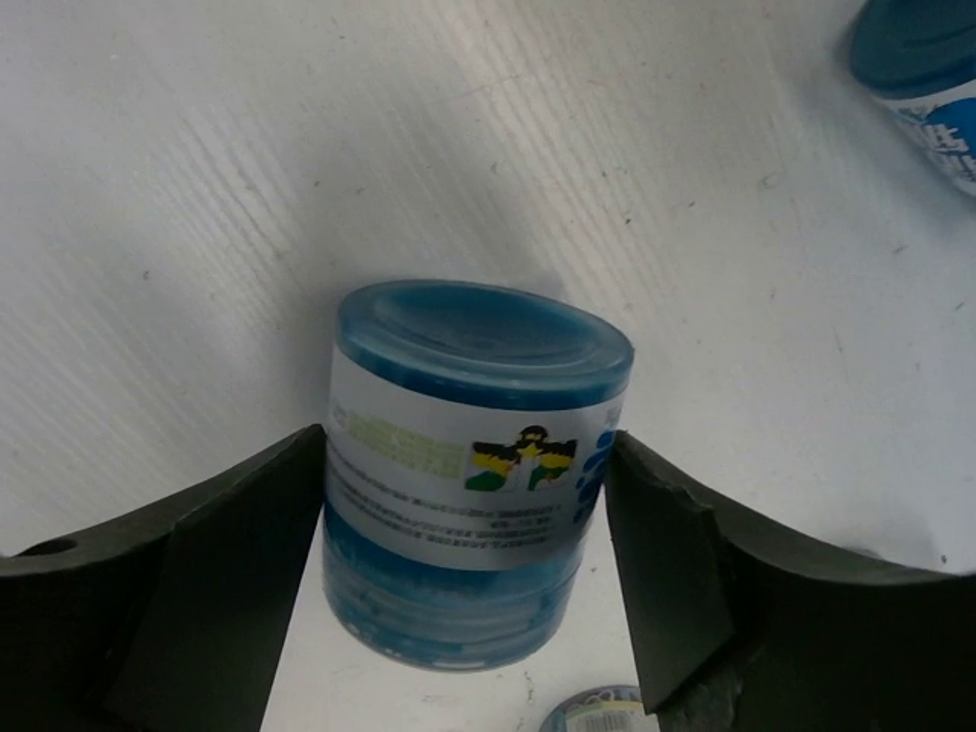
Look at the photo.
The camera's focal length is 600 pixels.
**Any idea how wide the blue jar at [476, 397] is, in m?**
roughly 0.058 m

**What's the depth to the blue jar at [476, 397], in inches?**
roughly 4.0 in

